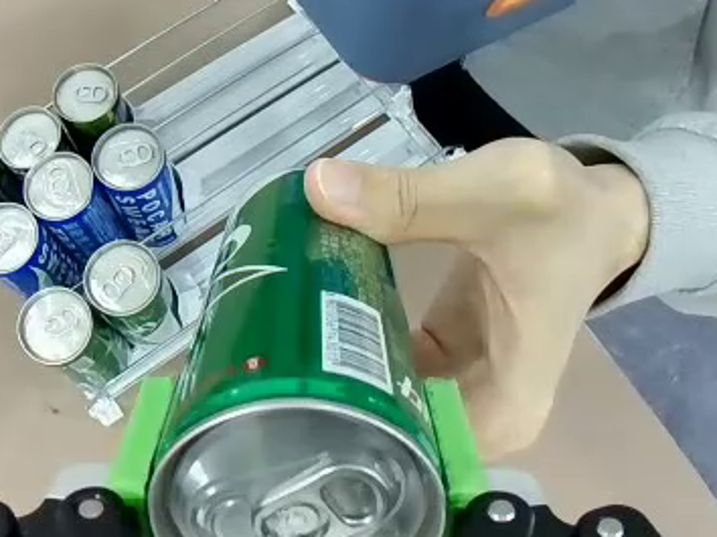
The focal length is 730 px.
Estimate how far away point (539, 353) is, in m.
0.209
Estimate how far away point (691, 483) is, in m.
0.550
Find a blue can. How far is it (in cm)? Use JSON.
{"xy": [132, 167], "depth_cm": 49.8}
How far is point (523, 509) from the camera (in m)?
0.100
